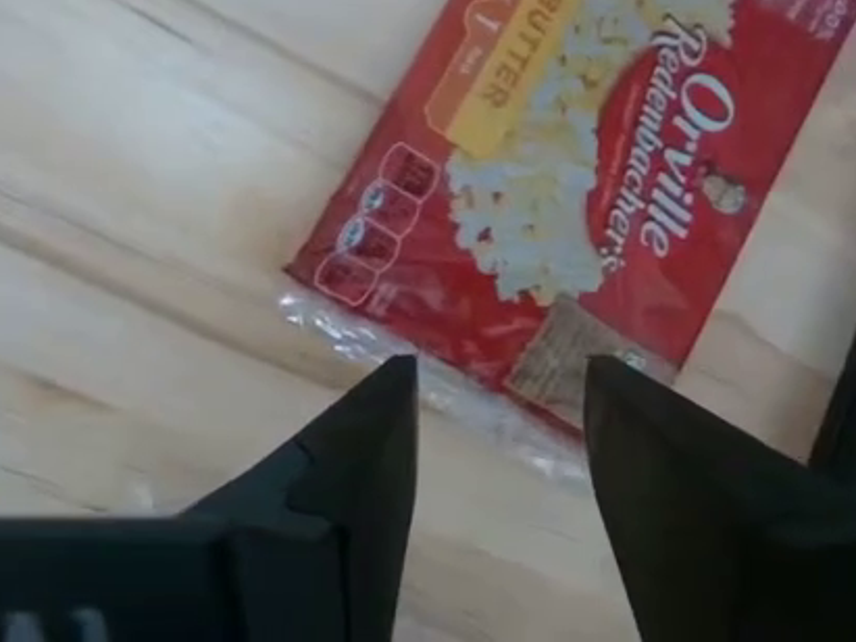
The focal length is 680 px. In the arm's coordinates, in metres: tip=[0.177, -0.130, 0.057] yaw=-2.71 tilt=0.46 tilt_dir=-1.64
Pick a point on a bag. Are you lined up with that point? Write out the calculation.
Bag: pixel (588, 142)
Going straight down, the gripper lands at: (433, 357)
Offset right in the picture ≈ 0.039 m
Offset up in the picture ≈ 0.053 m
Picture right, in the arm's axes = (cos(yaw), sin(yaw)) = (cos(-2.71), sin(-2.71)) = (-0.908, -0.418)
Picture up, in the arm's axes = (-sin(yaw), cos(yaw)) = (0.418, -0.908)
Move = offset right × picture right + offset up × picture up = 0.039 × (-0.908, -0.418) + 0.053 × (0.418, -0.908) = (-0.013, -0.064) m
New position = tip + move = (0.177, -0.130) + (-0.013, -0.064) = (0.164, -0.194) m
Length of the move = √((-0.013)² + (-0.064)²) = 0.065 m
Lined up (within 0.02 m)? 0.065 ≥ 0.02, so no
